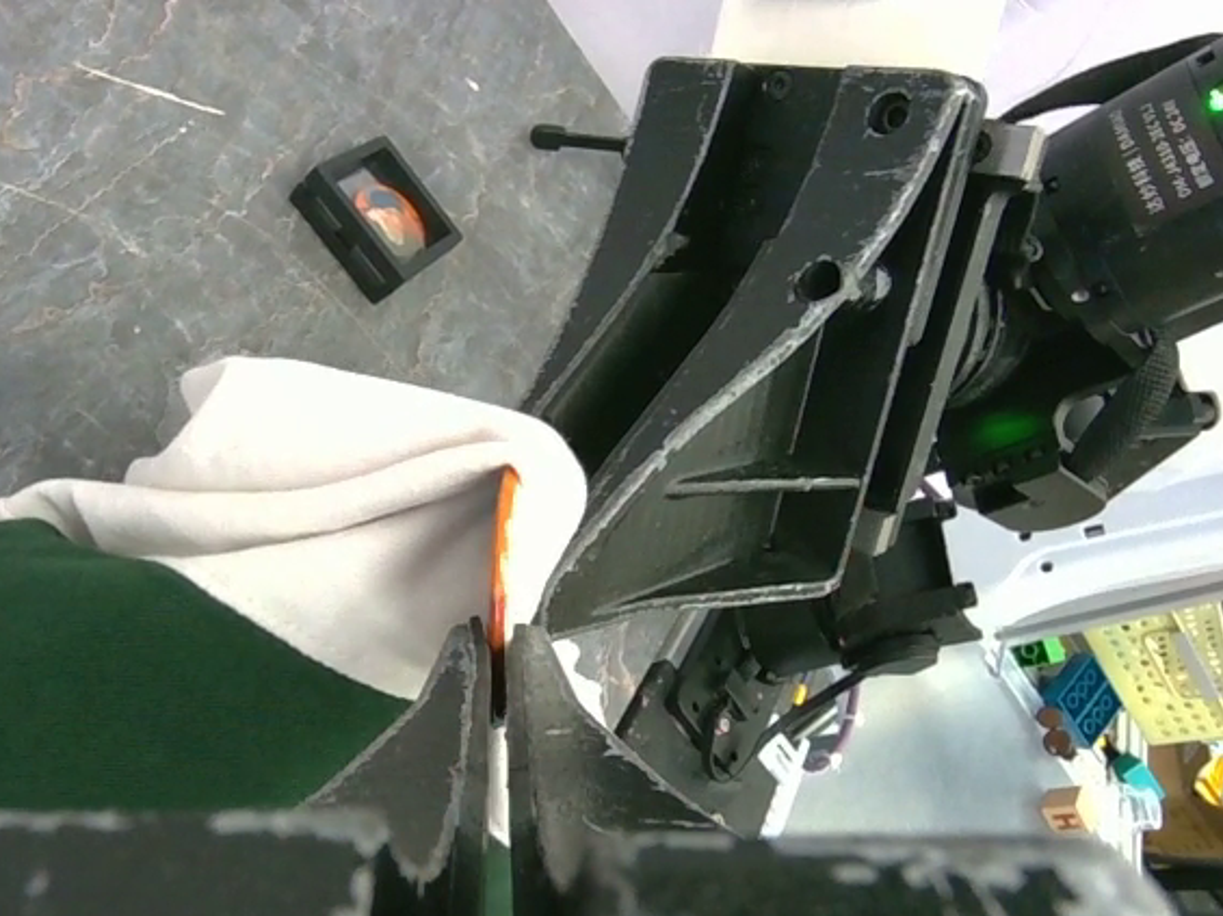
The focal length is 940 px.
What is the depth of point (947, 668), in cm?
77.3
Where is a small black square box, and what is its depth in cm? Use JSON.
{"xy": [362, 200], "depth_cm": 48.4}
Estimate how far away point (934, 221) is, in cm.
17.2
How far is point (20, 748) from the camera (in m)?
0.177
